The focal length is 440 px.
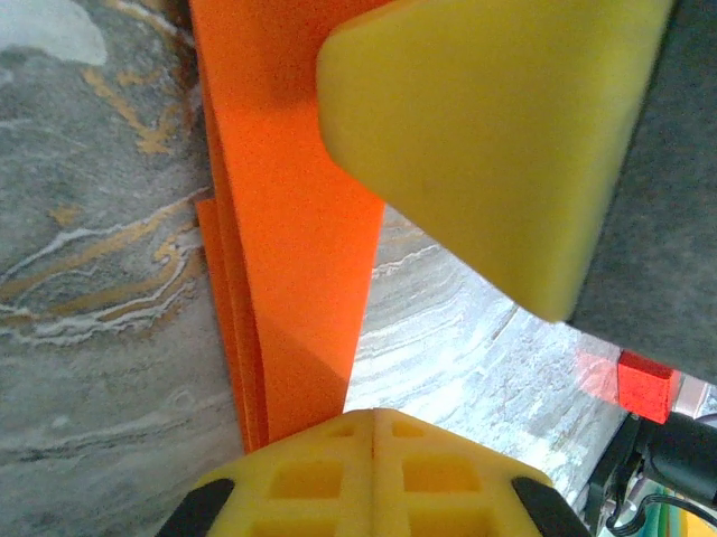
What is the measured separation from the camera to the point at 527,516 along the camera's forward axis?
0.054 metres

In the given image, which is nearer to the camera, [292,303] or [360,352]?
[292,303]

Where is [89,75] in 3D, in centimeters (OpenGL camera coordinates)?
(-3.3, 2.4, -5.3)

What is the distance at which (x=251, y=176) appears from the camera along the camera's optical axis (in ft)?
0.216

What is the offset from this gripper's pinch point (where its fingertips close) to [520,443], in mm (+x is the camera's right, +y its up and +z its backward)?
(68, -42, -100)

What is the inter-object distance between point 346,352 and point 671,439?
39.1cm

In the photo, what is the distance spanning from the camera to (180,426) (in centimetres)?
7.3

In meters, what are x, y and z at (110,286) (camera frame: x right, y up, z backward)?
(-0.035, -0.002, -0.060)

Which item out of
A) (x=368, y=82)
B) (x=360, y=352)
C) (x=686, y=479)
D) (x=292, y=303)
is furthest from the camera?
(x=686, y=479)

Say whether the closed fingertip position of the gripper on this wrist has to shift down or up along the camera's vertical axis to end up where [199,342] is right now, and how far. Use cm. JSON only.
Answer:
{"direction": "up", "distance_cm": 2.3}

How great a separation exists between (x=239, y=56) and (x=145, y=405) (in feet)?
0.177

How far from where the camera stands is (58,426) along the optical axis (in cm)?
6.0

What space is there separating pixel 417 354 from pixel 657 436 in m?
0.355

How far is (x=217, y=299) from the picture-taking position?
7.0cm

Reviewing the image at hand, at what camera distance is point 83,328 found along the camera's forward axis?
5.9cm

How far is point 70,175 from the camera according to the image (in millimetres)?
54

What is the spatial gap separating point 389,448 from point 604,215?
0.050 meters

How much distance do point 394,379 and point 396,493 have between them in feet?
0.180

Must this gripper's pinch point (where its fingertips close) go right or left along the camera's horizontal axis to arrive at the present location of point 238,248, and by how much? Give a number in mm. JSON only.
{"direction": "left", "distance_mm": 21}

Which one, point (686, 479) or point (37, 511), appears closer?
point (37, 511)

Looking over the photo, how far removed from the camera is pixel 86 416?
0.062m

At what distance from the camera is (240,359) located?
74 mm

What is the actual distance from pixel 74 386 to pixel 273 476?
0.101ft

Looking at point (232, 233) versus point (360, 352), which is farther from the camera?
point (360, 352)

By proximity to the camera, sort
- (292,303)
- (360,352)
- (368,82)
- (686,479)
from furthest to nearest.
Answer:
(686,479) → (360,352) → (292,303) → (368,82)

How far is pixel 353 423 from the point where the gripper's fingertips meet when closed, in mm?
13

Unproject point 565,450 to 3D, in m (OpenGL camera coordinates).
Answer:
(0.115, -0.104, -0.250)
